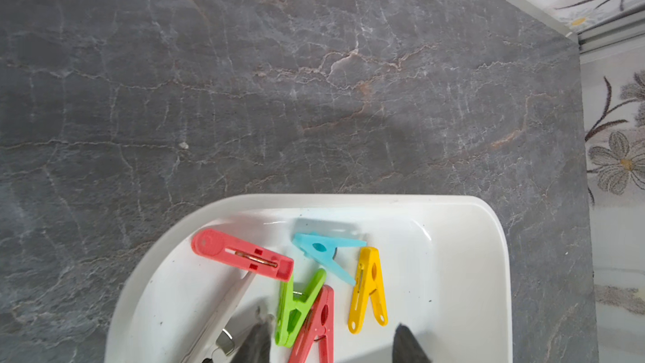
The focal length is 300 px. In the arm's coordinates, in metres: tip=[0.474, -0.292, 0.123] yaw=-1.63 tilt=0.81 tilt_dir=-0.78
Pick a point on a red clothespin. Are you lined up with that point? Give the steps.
Red clothespin: at (214, 244)
Where the gripper would land if it went straight down: (231, 273)
Gap right in the picture ≈ -0.016 m
Gap up in the picture ≈ 0.019 m
Picture right, in the arm's axes = (cos(yaw), sin(yaw)) = (cos(-1.63), sin(-1.63)) = (-0.059, -0.998)
Picture up, in the arm's axes = (-sin(yaw), cos(yaw)) = (0.998, -0.059)
Move = gap right * picture right + gap up * picture up = -0.016 * (-0.059, -0.998) + 0.019 * (0.998, -0.059) = (0.020, 0.015) m
Target = tip + move = (0.474, -0.292) + (0.020, 0.015) = (0.494, -0.277) m
Length of the move = sqrt(0.020^2 + 0.015^2) = 0.025 m
Lined up (within 0.02 m)? 0.025 >= 0.02, so no
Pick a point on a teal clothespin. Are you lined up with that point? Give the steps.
Teal clothespin: at (317, 246)
Where the gripper would land if it went straight down: (231, 273)
Gap right in the picture ≈ 0.054 m
Gap up in the picture ≈ 0.010 m
Picture right, in the arm's axes = (cos(yaw), sin(yaw)) = (cos(-1.63), sin(-1.63)) = (-0.059, -0.998)
Picture up, in the arm's axes = (-sin(yaw), cos(yaw)) = (0.998, -0.059)
Move = gap right * picture right + gap up * picture up = 0.054 * (-0.059, -0.998) + 0.010 * (0.998, -0.059) = (0.007, -0.054) m
Target = tip + move = (0.474, -0.292) + (0.007, -0.054) = (0.481, -0.346) m
Length of the move = sqrt(0.007^2 + (-0.054)^2) = 0.054 m
Lined up (within 0.02 m)? 0.054 >= 0.02, so no
